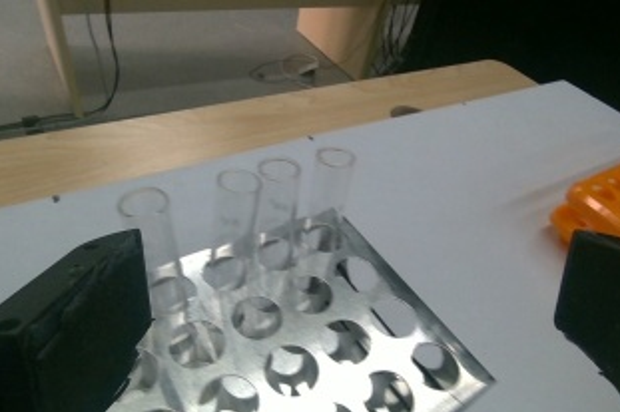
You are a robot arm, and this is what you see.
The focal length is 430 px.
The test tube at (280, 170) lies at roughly one hundred fifty-seven millimetres from the camera.
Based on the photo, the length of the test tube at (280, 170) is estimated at forty-five millimetres.
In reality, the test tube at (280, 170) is fifteen millimetres wide.
